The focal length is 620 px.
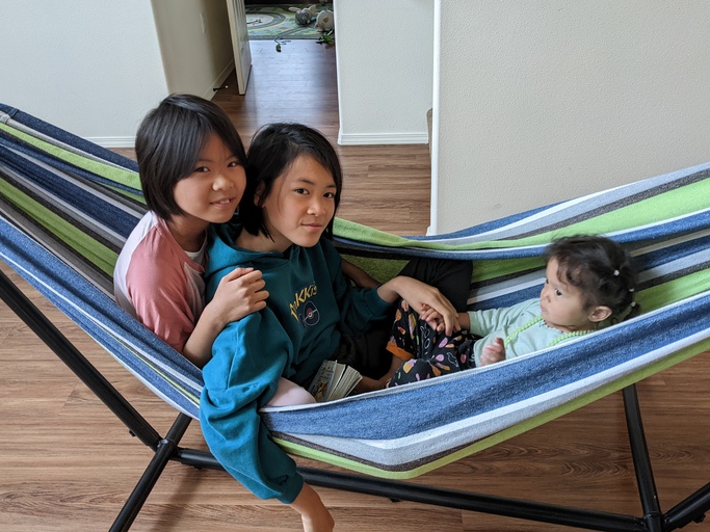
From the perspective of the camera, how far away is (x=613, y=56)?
1.67m

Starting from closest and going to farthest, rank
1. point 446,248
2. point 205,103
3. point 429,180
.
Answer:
point 205,103 → point 446,248 → point 429,180

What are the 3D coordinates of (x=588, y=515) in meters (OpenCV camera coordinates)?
(0.42, 0.45, 1.09)

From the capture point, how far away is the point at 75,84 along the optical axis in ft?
9.52

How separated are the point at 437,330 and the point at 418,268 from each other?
0.14 m

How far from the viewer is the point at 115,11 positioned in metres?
2.74

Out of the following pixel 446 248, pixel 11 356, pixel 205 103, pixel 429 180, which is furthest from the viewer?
pixel 429 180

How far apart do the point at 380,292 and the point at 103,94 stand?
2.24 metres

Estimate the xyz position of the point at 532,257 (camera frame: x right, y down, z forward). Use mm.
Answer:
(350, -17, 1208)

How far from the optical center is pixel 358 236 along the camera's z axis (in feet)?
4.08

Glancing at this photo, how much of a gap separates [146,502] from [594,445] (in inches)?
38.6

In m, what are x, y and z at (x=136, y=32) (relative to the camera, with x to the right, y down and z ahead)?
(-0.97, -1.04, 2.78)

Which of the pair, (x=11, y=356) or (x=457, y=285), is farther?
(x=11, y=356)

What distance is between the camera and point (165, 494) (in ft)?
4.25

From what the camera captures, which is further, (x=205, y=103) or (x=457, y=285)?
(x=457, y=285)

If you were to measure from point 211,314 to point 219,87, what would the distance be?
3.21 meters

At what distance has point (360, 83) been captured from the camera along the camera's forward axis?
9.44 ft

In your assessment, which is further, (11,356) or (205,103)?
(11,356)

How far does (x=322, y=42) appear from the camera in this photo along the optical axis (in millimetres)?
4819

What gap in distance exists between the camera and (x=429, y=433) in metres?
0.87

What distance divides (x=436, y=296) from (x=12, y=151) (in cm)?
78

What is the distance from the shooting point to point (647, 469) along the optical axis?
1211 millimetres

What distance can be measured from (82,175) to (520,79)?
120 centimetres
